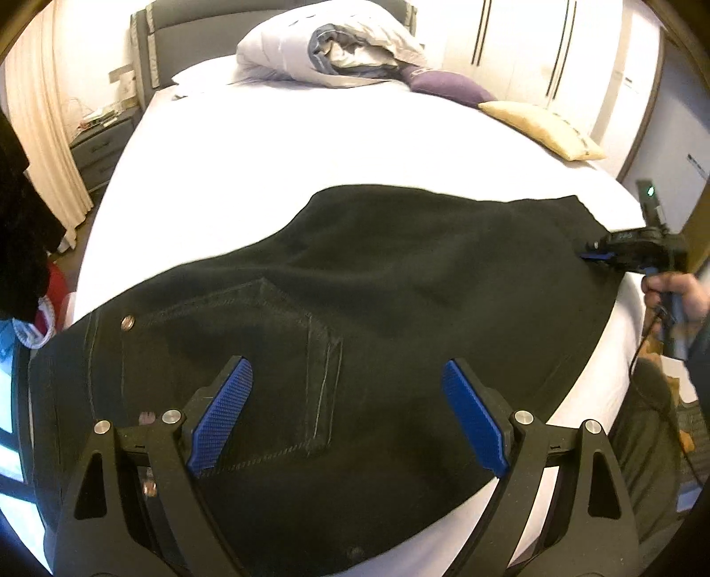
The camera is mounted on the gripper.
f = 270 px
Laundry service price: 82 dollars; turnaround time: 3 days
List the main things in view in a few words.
Bed, dark garment, cushions, bunched bedding, nightstand, curtain, wardrobe, hand holding a gripper

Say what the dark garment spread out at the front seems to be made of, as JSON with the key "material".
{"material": "fabric, possibly denim"}

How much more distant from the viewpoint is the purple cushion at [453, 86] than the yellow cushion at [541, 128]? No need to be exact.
0.22 metres

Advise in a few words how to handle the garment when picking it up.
Pinch an edge and lift gently

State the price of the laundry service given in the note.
82 dollars

